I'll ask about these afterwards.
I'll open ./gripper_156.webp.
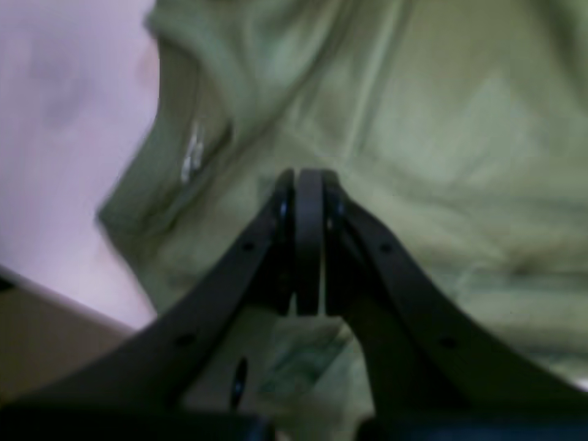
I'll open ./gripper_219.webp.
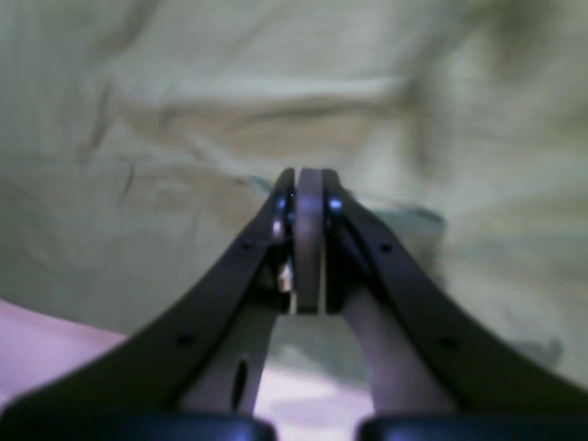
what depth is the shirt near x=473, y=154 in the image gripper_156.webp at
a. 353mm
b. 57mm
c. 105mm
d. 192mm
d.
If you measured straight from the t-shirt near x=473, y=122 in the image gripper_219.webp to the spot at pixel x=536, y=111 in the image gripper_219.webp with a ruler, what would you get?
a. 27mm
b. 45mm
a.
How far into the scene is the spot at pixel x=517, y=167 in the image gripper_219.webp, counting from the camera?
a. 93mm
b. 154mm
b.
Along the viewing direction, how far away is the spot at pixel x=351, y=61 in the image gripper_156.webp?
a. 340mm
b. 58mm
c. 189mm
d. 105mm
c.
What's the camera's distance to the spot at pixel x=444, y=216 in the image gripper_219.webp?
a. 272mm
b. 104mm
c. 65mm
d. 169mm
d.
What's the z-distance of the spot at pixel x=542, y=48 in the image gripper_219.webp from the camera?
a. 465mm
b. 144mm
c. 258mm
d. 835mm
b.
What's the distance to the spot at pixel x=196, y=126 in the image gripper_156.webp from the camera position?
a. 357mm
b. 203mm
b.
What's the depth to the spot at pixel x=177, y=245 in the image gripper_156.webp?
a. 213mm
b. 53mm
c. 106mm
a.
